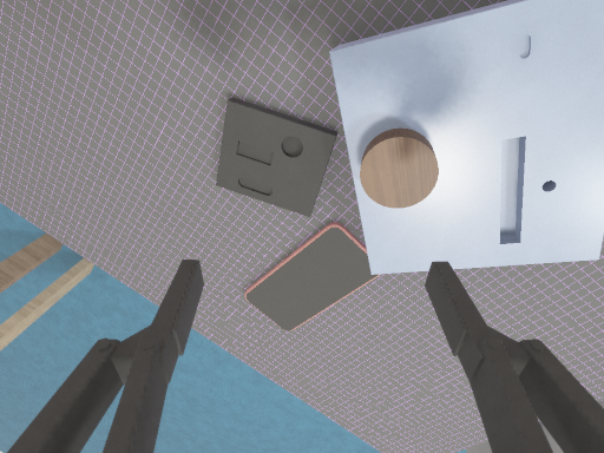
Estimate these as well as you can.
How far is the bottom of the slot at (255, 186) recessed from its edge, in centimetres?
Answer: 0.3 centimetres.
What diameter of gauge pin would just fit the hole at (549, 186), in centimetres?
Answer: 0.8 centimetres.
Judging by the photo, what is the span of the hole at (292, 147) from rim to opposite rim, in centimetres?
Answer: 1.9 centimetres.
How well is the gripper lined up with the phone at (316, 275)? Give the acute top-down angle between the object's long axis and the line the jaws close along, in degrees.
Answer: 48°.
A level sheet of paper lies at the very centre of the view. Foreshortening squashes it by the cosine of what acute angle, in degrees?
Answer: 33°.
